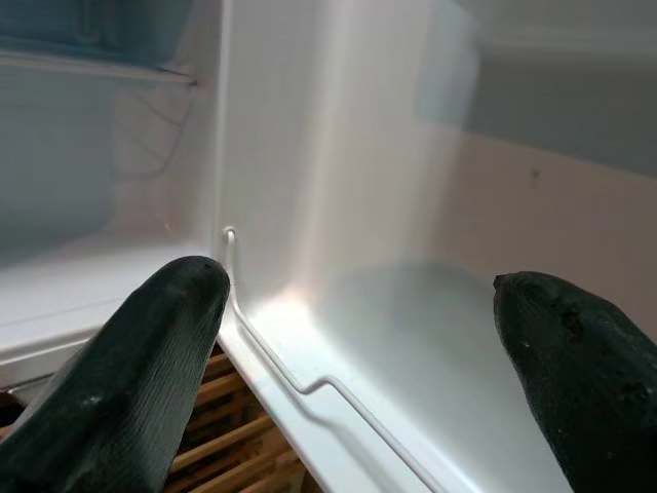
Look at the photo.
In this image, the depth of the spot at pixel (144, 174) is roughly 19.1 inches.
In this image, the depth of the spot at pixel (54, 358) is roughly 12.8 inches.
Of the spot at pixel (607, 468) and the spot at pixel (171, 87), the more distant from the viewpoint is the spot at pixel (171, 87).
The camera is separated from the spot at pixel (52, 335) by 12.7 inches.
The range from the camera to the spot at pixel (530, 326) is 3.3 inches.
